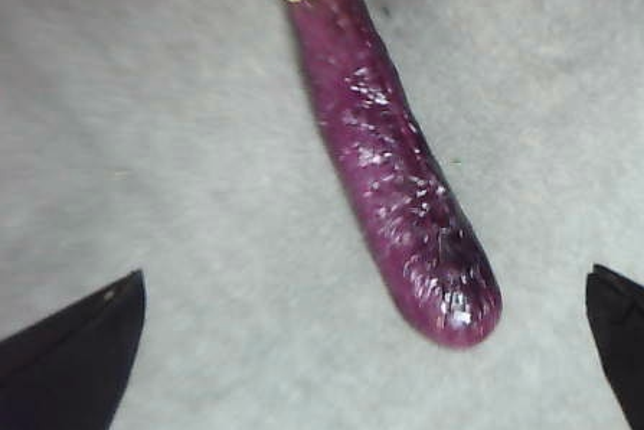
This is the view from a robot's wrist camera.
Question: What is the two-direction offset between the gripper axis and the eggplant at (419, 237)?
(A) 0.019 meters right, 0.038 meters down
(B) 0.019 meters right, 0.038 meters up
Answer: A

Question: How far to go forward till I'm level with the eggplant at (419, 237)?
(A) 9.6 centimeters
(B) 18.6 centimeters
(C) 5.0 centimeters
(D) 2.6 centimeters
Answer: A

